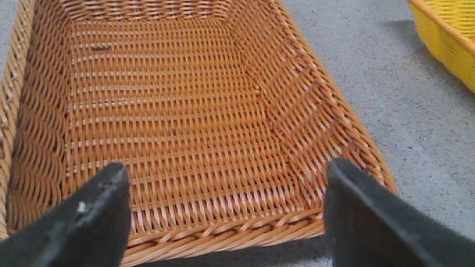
lateral delta fingertips to the brown basket at pixel 172,68
Report lengths in centimeters. No need to be exact. Don't use digits.
left five centimetres
Compute the depth of the brown basket at pixel 172,68 in camera coordinates. Report lengths in centimeters. No need to be exact. Don't use digits.
forty-one centimetres
